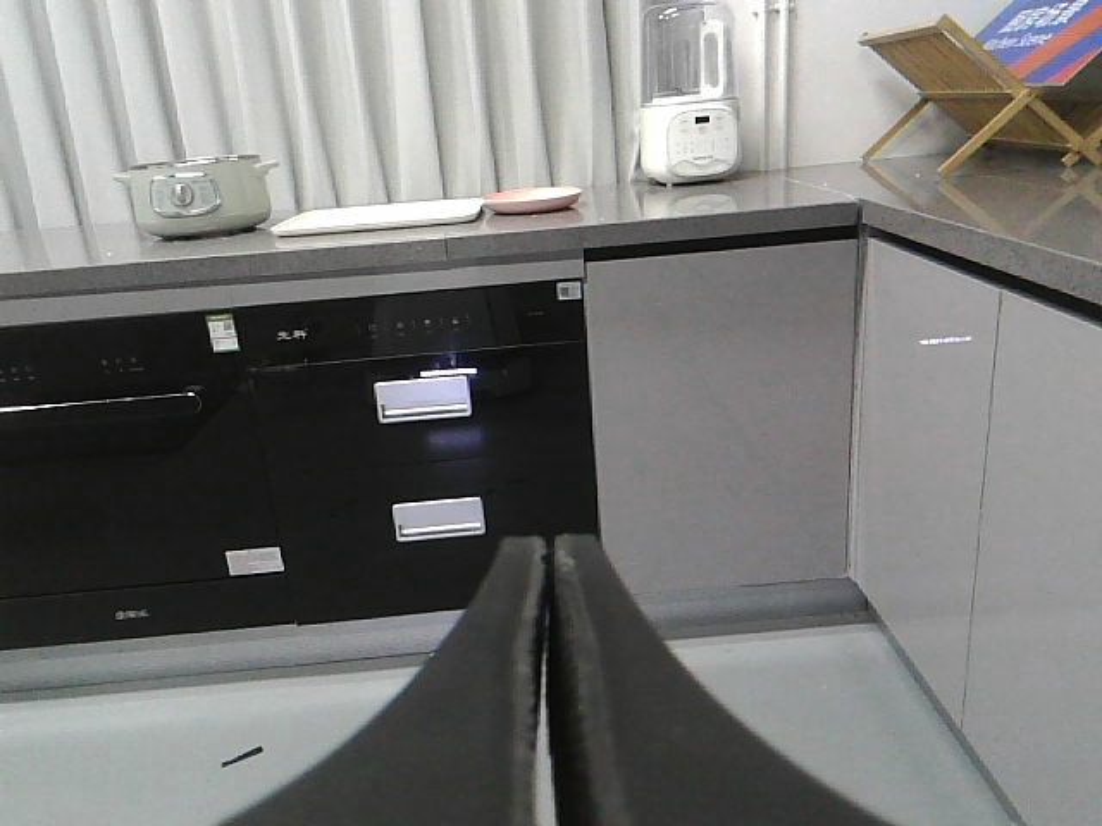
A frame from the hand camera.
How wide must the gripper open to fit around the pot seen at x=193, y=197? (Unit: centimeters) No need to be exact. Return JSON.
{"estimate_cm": 14}
